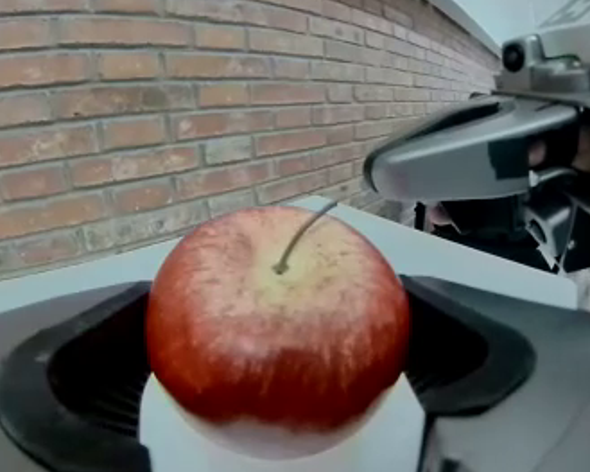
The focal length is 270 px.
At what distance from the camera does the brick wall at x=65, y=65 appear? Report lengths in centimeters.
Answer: About 28 centimeters
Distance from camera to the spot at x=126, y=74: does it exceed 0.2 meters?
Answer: Yes
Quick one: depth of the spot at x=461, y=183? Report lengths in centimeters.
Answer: About 11 centimeters
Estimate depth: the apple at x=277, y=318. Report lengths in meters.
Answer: About 0.07 meters
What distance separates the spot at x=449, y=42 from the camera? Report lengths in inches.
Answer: About 43 inches
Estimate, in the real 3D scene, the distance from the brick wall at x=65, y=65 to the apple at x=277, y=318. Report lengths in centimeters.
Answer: About 49 centimeters
